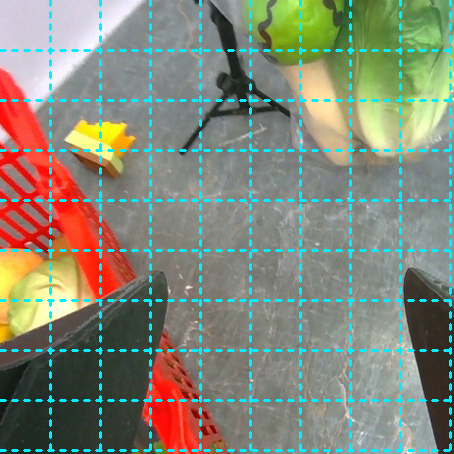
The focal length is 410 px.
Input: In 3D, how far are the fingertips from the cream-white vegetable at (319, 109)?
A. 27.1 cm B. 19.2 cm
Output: A
